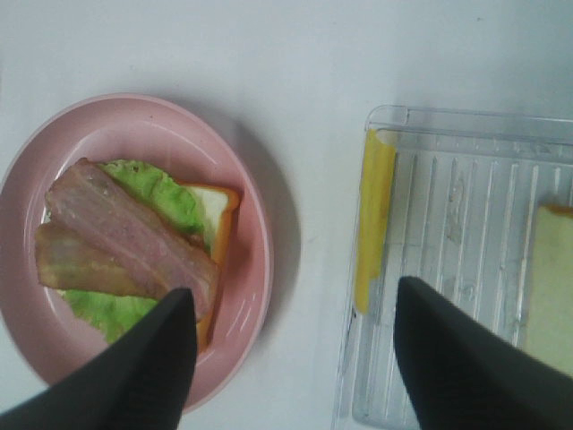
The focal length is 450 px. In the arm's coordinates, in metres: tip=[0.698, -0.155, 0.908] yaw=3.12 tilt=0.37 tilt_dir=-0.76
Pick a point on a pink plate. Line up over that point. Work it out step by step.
Pink plate: pixel (116, 125)
Going straight down, the gripper lands at: (353, 218)
Offset right in the image ≈ -0.163 m
Offset up in the image ≈ 0.056 m
Image right, in the arm's axes = (cos(yaw), sin(yaw)) = (cos(3.12), sin(3.12)) = (-1.000, 0.022)
Image up, in the arm's axes = (-sin(yaw), cos(yaw)) = (-0.022, -1.000)
Move = offset right × image right + offset up × image up = -0.163 × (-1.000, 0.022) + 0.056 × (-0.022, -1.000) = (0.162, -0.060) m
New position = tip + move = (0.698, -0.155) + (0.162, -0.060) = (0.860, -0.215) m
Distance to move = √(0.162² + (-0.060)²) = 0.173 m
Lined up before moving (within 0.02 m)? 0.173 ≥ 0.02, so no
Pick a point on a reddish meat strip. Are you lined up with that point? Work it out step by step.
Reddish meat strip: pixel (86, 202)
Going straight down, the gripper lands at: (353, 218)
Offset right in the image ≈ -0.167 m
Offset up in the image ≈ 0.007 m
Image right, in the arm's axes = (cos(yaw), sin(yaw)) = (cos(3.12), sin(3.12)) = (-1.000, 0.022)
Image up, in the arm's axes = (-sin(yaw), cos(yaw)) = (-0.022, -1.000)
Move = offset right × image right + offset up × image up = -0.167 × (-1.000, 0.022) + 0.007 × (-0.022, -1.000) = (0.167, -0.011) m
New position = tip + move = (0.698, -0.155) + (0.167, -0.011) = (0.865, -0.166) m
Distance to move = √(0.167² + (-0.011)²) = 0.167 m
Lined up (within 0.02 m)? 0.167 ≥ 0.02, so no
